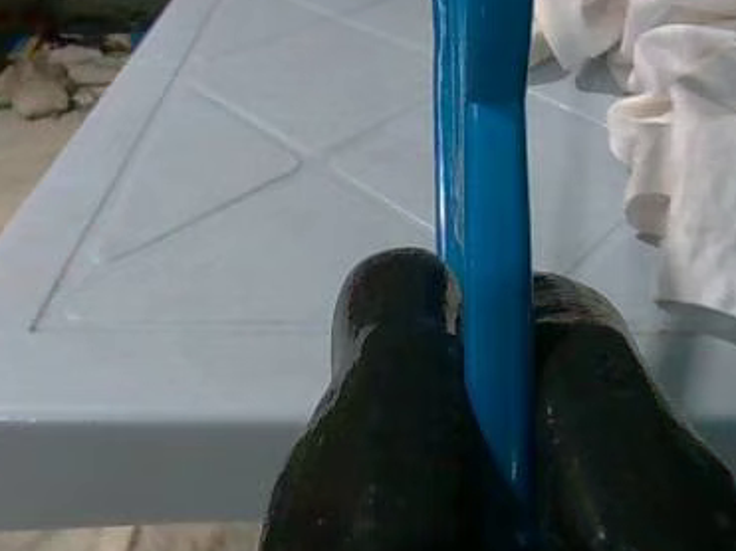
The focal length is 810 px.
between the spot at pixel <699, 407> and the blue bar at pixel <485, 80> which is further from camera Answer: spot at pixel <699, 407>
How far would I have to move to get from the blue bar at pixel <485, 80> to the spot at pixel <727, 423> in a straight line (cm)? Answer: 15.9
Which is further off, the spot at pixel <727, 423> or the spot at pixel <485, 355>? Answer: spot at pixel <727, 423>
Camera distance of the spot at pixel <536, 500> (cm)? Answer: 6.5
Give me the depth of the spot at pixel <284, 129>. [cm] Answer: 32.7
What's the depth to the spot at pixel <272, 326> (cm)? Answer: 22.5
Give the depth of the spot at pixel <403, 409> relative to the camera. [cm] Answer: 6.4
Judging from the image, how far is the spot at pixel <284, 129> from the spot at pixel <403, 409> (cm)? Answer: 27.5
